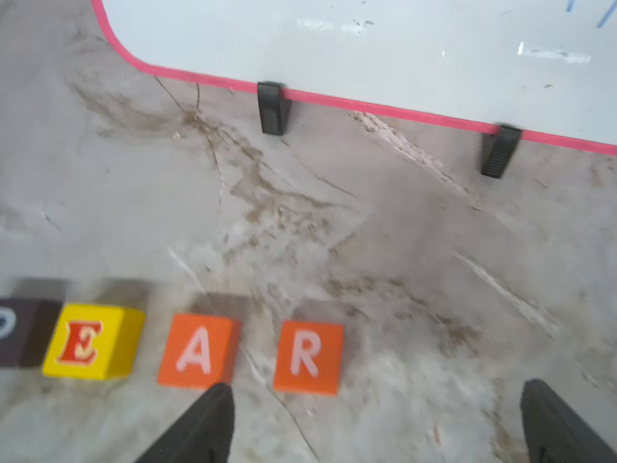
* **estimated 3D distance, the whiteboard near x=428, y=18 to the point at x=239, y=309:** 17.2cm.
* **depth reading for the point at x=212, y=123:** 24.0cm.
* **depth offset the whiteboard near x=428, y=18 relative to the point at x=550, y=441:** 8.8cm.
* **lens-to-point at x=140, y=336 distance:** 21.0cm.
